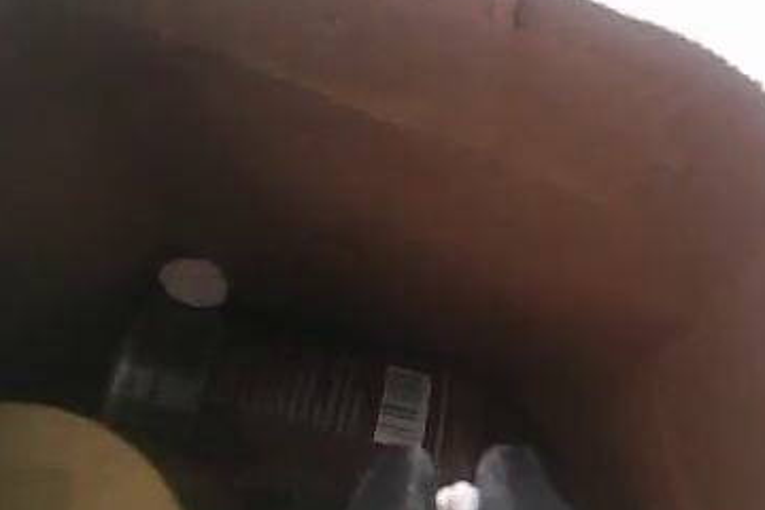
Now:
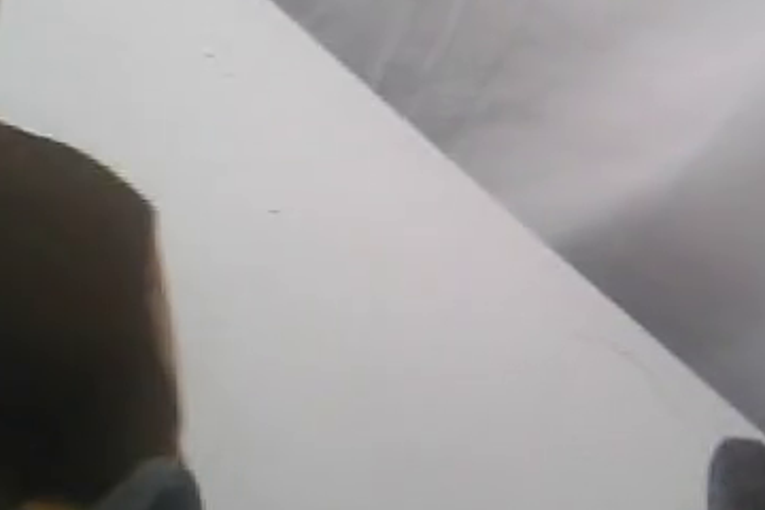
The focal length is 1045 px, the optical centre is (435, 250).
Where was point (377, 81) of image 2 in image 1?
out of view
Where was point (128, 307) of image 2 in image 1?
[715, 286]
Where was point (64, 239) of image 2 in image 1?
[632, 176]
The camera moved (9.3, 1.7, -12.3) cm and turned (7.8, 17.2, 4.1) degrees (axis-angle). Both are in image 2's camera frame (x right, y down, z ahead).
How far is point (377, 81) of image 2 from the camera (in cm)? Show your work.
Match in image 1: out of view, so can't triangulate
Estimated depth ≈ 88.3 cm
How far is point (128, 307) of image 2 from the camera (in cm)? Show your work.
Match in image 1: (715, 286)
Lens distortion: small
Without the rotation = (715, 286) rotated by (-7.8, -17.2, -4.1) degrees = (403, 419)
Disparity in x = 403 − 128 = 275 px
Pixels from centre = 403 − 435 = -32 px
Depth = (focal length × move right − pixels from centre × move ahead) / disparity = (1045 × 9.3 − (-32) × (-12.3)) / 275 = (9718.5 − 393.6) / 275 = 9324.9 / 275 = 33.9 cm
